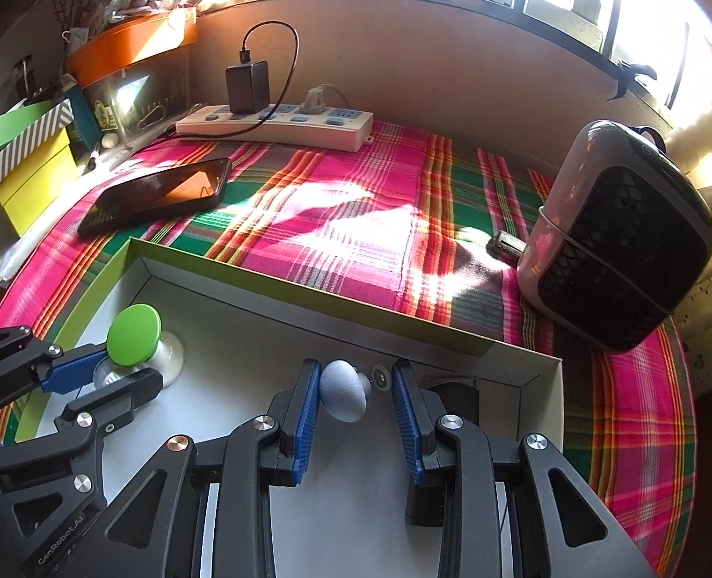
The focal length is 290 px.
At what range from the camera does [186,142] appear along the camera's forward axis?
0.957ft

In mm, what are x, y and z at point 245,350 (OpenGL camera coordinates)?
(-55, -31, -134)

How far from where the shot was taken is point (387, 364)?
13.6cm

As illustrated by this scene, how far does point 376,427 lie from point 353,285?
0.08m

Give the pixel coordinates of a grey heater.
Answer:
(618, 234)

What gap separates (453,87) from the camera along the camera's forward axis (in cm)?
30.6

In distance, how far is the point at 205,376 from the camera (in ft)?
0.40

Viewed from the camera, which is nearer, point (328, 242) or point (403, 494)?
point (403, 494)

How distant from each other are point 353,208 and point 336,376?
14.3 centimetres

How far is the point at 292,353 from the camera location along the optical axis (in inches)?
5.34

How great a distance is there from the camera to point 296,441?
0.235ft

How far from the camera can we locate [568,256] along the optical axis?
0.408 feet

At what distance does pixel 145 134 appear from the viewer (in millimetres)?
332

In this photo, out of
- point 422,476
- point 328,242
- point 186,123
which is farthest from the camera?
point 186,123

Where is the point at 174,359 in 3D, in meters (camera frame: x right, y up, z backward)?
(-0.093, -0.036, -0.124)

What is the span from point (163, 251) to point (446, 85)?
386 mm

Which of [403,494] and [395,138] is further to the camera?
[395,138]

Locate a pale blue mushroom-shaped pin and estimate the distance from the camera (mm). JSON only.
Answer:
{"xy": [344, 396], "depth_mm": 100}

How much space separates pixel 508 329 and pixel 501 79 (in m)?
0.34
